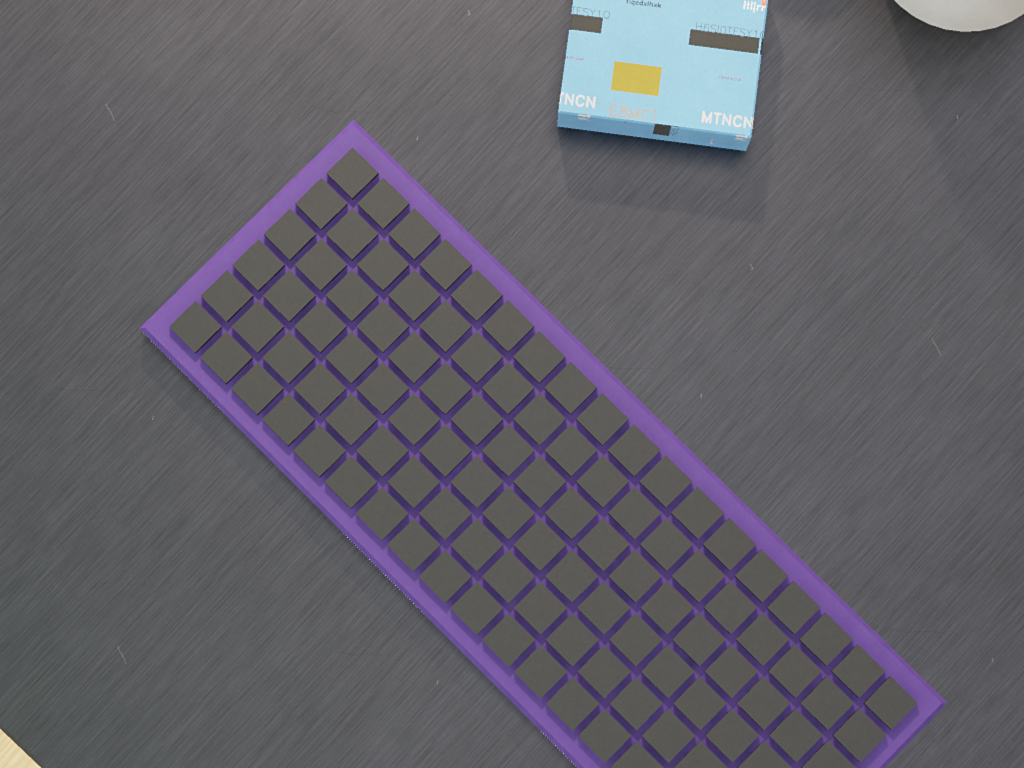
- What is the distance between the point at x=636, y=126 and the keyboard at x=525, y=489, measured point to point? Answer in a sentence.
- It comes to 165 mm.
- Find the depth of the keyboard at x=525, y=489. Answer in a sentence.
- The camera is 1109 mm from the keyboard at x=525, y=489.
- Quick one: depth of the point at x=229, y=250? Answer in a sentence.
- I'd say 1126 mm.
